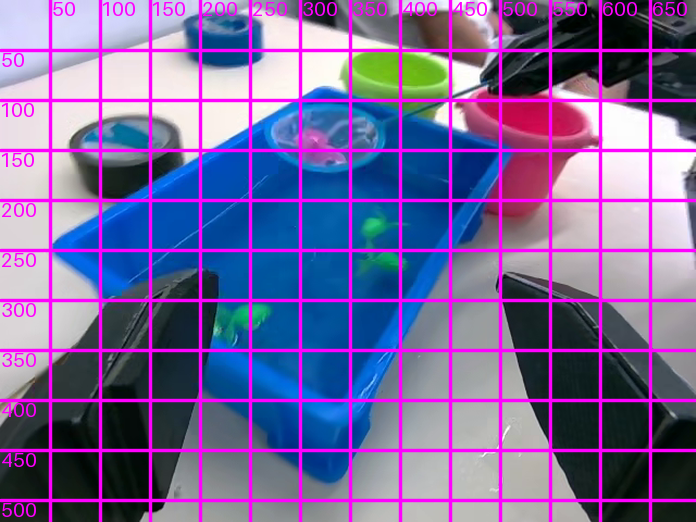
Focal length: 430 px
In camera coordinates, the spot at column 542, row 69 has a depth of 9in.
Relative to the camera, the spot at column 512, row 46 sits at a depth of 10in.
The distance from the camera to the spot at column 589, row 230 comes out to 17in.
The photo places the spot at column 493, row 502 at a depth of 9in.
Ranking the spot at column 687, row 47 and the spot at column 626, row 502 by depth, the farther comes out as the spot at column 687, row 47.
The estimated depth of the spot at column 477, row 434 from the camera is 10in.
